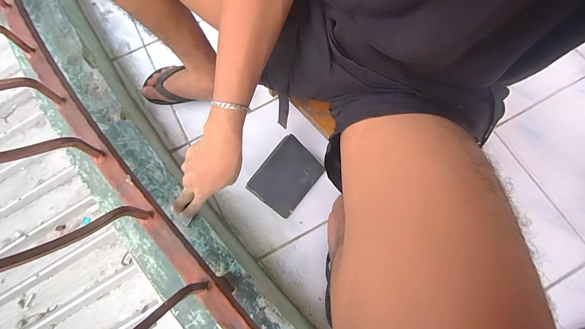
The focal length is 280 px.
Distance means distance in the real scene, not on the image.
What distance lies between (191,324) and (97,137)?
0.323 meters

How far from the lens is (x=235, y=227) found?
1.852ft

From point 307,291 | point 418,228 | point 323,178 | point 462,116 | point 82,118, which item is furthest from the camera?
point 323,178

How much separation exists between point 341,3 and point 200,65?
31.3 cm

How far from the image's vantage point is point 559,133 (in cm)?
62.1

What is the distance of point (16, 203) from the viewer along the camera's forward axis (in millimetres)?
1612

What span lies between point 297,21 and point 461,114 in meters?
0.230

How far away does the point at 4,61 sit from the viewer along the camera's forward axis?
191.4cm

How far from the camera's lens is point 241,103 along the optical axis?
330mm

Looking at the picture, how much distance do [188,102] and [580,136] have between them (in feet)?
2.863

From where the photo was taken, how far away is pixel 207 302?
357mm

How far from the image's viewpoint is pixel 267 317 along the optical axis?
1.332ft

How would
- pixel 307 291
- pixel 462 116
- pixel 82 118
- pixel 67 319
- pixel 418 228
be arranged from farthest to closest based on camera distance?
1. pixel 67 319
2. pixel 307 291
3. pixel 82 118
4. pixel 462 116
5. pixel 418 228

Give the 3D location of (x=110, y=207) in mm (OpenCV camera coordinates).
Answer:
(-311, 74, 469)

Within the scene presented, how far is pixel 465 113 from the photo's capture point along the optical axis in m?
0.303

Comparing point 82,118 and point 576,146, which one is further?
point 576,146

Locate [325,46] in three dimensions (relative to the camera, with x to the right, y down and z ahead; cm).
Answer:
(3.9, -14.0, 32.6)

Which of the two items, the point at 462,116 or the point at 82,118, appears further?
the point at 82,118

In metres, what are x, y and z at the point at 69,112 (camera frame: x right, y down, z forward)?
(-0.361, -0.085, 0.446)

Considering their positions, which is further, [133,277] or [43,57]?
[133,277]

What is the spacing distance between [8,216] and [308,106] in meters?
2.046

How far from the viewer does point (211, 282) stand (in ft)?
1.201

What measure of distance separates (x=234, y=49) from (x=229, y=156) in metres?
0.129
